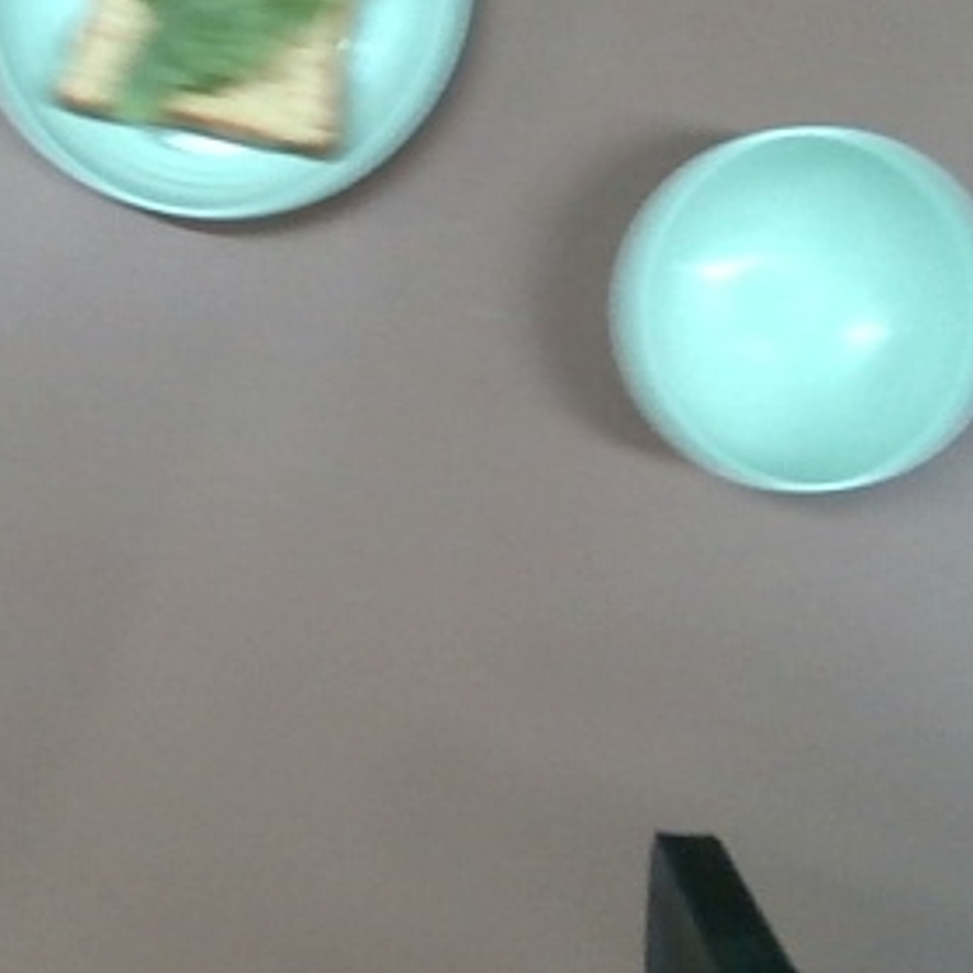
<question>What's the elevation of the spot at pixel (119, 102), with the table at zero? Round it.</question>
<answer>Its height is 3 centimeters.</answer>
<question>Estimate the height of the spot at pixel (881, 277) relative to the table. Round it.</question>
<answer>Its height is 2 centimeters.</answer>
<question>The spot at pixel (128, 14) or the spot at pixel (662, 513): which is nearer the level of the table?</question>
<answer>It's the spot at pixel (662, 513).</answer>
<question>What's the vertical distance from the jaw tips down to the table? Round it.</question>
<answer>The drop is 40 centimeters.</answer>
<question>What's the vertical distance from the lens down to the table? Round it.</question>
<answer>The camera is at 56 centimeters.</answer>
